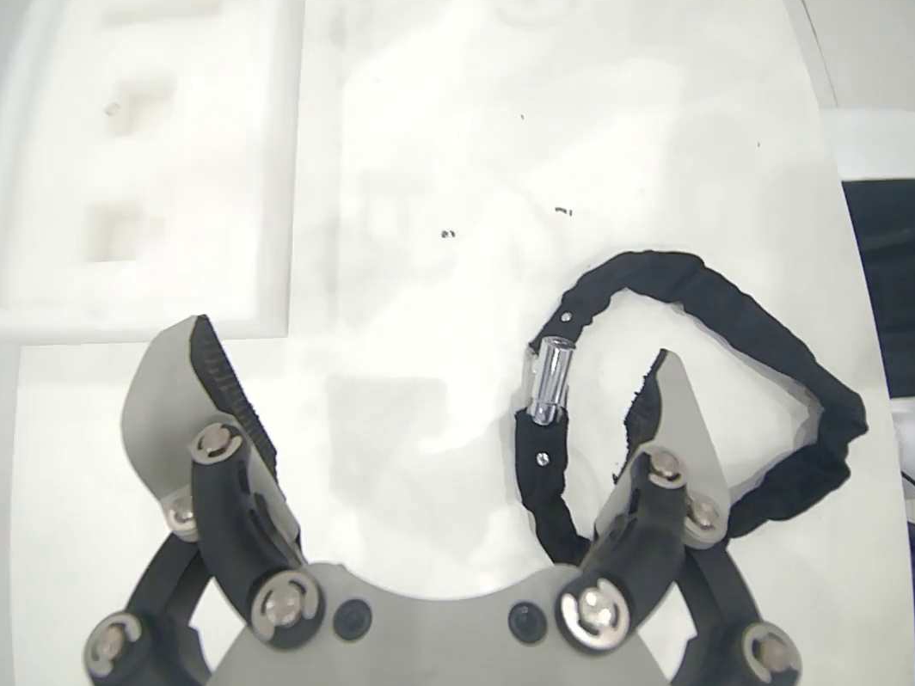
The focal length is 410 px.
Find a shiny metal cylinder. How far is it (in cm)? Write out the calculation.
Position in the image: (555, 351)
Opposite edges: (543, 424), (558, 337)
Size in pixels = sqrt((558 - 543)^2 + (424 - 337)^2) = 88 px
Physical size ≈ 5.0 cm
Depth = focal length * physical size / size in pixels = 410 * 5.0 / 88 = 23.3 cm
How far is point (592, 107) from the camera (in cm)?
29.6
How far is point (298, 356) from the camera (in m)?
0.268
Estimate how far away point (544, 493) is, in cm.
22.9
